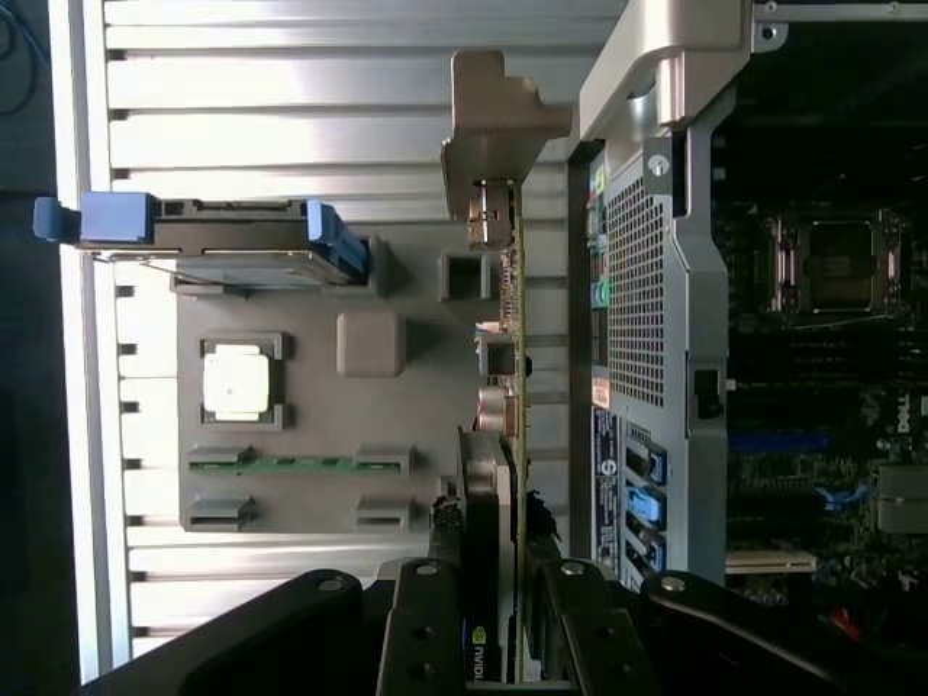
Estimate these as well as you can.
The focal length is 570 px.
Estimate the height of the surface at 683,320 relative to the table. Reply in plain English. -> It's 6.3 inches up.
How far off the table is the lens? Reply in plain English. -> The camera is at 15.4 inches.
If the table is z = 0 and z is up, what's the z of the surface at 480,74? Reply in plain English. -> Its height is 10.5 inches.
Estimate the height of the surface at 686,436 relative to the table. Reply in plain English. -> Its height is 6.4 inches.
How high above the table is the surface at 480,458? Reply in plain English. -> Its height is 9.7 inches.
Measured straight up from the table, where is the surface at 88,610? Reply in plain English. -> It's 0.0 inches up.
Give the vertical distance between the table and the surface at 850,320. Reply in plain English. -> Its height is 0.6 inches.
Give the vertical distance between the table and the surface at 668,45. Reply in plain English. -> It's 6.5 inches up.
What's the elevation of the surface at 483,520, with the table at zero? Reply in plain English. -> Its height is 10.2 inches.
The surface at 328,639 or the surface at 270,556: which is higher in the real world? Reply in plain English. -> The surface at 328,639 is higher.
